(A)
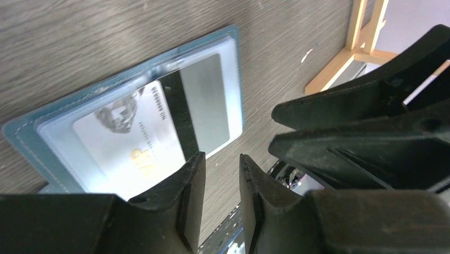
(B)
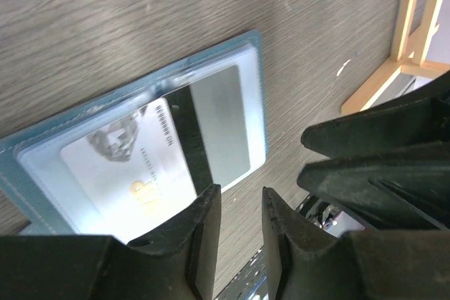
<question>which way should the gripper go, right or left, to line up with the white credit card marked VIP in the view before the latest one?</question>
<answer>left</answer>
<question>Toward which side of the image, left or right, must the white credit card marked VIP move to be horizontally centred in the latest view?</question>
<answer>right</answer>
